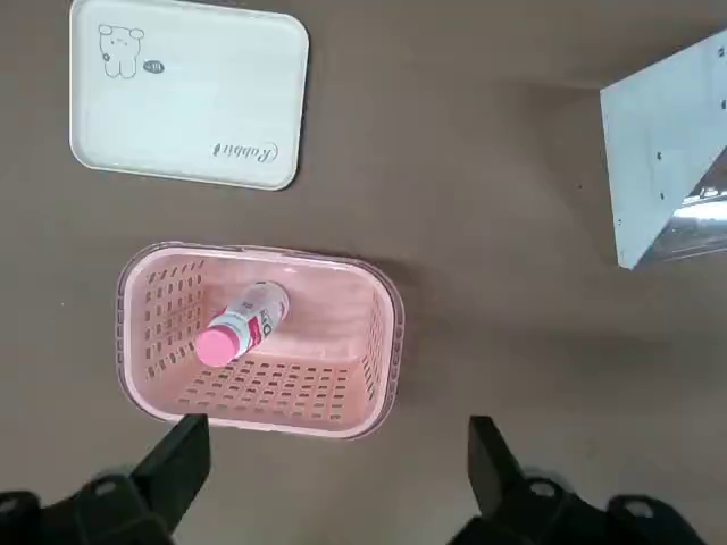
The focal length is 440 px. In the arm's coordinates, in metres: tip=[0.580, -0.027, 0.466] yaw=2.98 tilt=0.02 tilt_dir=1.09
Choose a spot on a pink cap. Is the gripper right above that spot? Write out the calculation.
Pink cap: pixel (218, 343)
Where the gripper would land: (367, 266)
Offset right in the picture: about -0.140 m
Offset up in the picture: about -0.050 m
Picture right, in the arm's axes = (cos(yaw), sin(yaw)) = (cos(2.98), sin(2.98)) = (-0.987, 0.161)
Picture up, in the arm's axes = (-sin(yaw), cos(yaw)) = (-0.161, -0.987)
Move = offset right * picture right + offset up * picture up = -0.140 * (-0.987, 0.161) + (-0.050) * (-0.161, -0.987) = (0.146, 0.027) m
New position = tip + move = (0.580, -0.027) + (0.146, 0.027) = (0.726, 0.000) m
Length of the move = sqrt(0.146^2 + 0.027^2) = 0.148 m
Lined up (within 0.02 m)? 0.148 >= 0.02, so no
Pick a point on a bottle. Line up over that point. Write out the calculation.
Bottle: pixel (251, 318)
Where the gripper would land: (367, 266)
Offset right in the picture: about -0.122 m
Offset up in the picture: about -0.038 m
Picture right, in the arm's axes = (cos(yaw), sin(yaw)) = (cos(2.98), sin(2.98)) = (-0.987, 0.161)
Picture up, in the arm's axes = (-sin(yaw), cos(yaw)) = (-0.161, -0.987)
Move = offset right * picture right + offset up * picture up = -0.122 * (-0.987, 0.161) + (-0.038) * (-0.161, -0.987) = (0.127, 0.018) m
New position = tip + move = (0.580, -0.027) + (0.127, 0.018) = (0.707, -0.009) m
Length of the move = sqrt(0.127^2 + 0.018^2) = 0.128 m
Lined up before the move (within 0.02 m)? 0.128 >= 0.02, so no
